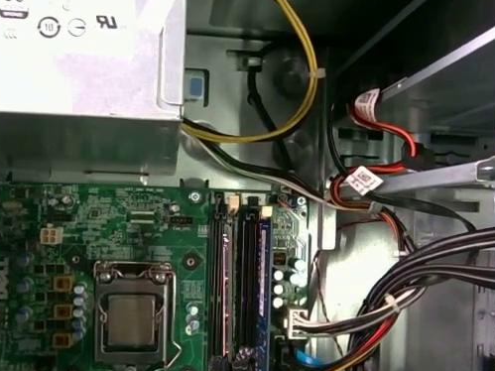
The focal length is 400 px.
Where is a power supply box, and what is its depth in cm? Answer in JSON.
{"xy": [27, 72], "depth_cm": 11.7}
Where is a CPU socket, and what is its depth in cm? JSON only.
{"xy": [135, 293], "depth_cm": 25.4}
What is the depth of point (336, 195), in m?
0.250
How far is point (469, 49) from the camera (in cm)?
15.1
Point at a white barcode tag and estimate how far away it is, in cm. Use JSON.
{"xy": [362, 180], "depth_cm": 20.0}
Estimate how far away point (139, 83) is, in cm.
12.0
